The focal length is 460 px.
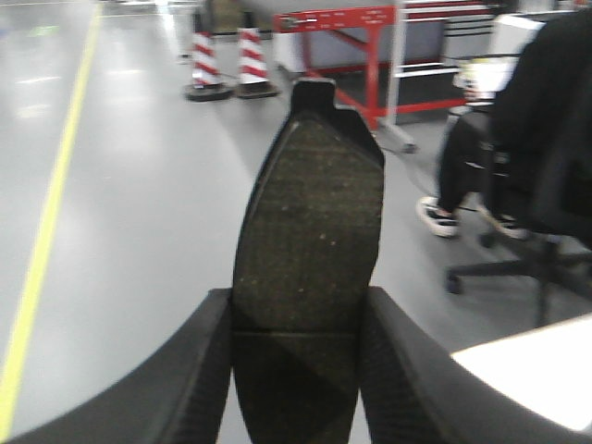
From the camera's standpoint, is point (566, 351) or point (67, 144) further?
point (67, 144)

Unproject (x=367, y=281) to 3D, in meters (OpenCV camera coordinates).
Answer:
(0.019, 0.020, 0.121)

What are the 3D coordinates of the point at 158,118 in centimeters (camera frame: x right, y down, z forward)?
(-97.3, -63.5, 327.8)

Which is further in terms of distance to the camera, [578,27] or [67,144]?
[67,144]

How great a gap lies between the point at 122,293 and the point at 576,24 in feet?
5.32

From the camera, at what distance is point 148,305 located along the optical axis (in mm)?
1642

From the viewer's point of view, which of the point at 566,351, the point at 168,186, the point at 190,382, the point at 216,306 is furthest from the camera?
the point at 168,186

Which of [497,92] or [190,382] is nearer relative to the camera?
[190,382]

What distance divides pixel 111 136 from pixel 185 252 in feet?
4.82

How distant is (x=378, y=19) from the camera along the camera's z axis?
8.499ft

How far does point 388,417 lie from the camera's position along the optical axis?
0.283 feet

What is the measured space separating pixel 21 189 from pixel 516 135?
7.601 feet

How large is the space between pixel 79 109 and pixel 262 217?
3.80 m

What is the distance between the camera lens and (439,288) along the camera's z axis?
1.69 metres

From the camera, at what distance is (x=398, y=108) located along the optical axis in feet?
9.59

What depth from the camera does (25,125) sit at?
3.18 meters

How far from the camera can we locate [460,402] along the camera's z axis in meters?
0.07

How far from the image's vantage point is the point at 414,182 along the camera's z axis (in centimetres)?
240.8

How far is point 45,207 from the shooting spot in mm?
2230

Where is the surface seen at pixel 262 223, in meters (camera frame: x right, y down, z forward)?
(-0.008, 0.004, 0.114)

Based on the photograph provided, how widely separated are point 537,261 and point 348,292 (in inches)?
64.71

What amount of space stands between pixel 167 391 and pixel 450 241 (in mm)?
1988

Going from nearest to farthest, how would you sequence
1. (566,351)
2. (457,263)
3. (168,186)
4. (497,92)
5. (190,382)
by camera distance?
(190,382) < (566,351) < (497,92) < (457,263) < (168,186)
